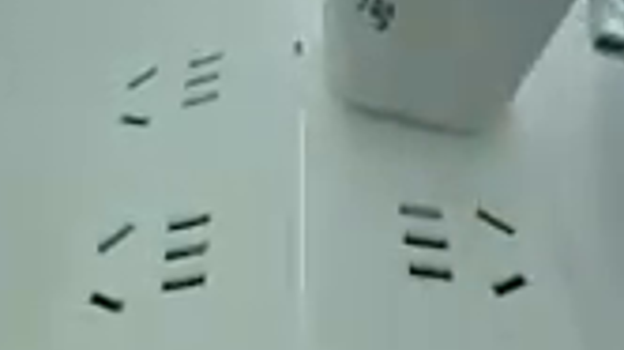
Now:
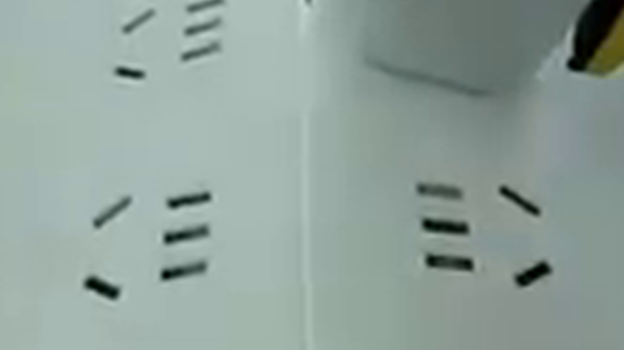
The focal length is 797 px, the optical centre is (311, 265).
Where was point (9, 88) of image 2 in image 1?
[105, 77]
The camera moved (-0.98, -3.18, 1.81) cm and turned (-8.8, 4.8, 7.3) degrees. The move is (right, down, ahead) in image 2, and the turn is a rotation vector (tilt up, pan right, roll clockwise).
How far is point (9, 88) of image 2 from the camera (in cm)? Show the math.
Same point in image 1: (105, 77)
Lens distortion: too large to triangulate
Depth ~ 17.5 cm
